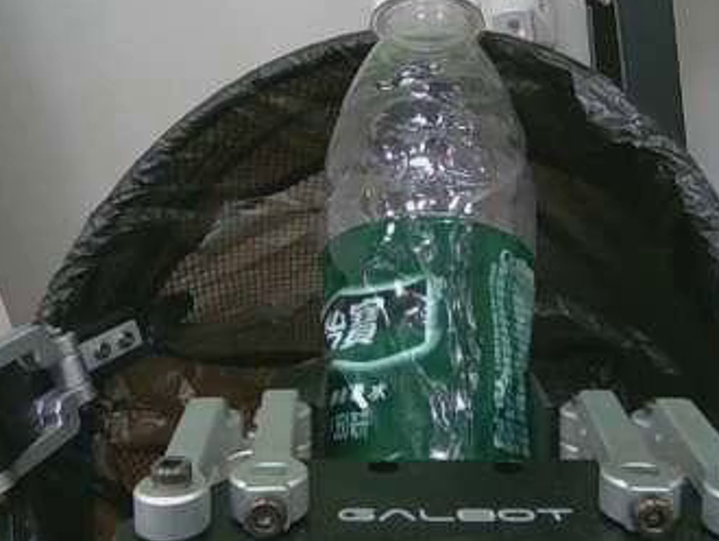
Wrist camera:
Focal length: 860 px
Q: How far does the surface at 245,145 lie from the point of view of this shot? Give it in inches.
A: 12.5 in
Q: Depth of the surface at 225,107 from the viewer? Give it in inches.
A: 12.0 in
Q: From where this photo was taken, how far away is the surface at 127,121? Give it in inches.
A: 40.0 in
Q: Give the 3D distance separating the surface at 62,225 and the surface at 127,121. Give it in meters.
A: 0.171 m
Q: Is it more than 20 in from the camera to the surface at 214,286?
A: no
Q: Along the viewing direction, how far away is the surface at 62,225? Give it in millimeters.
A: 1086 mm
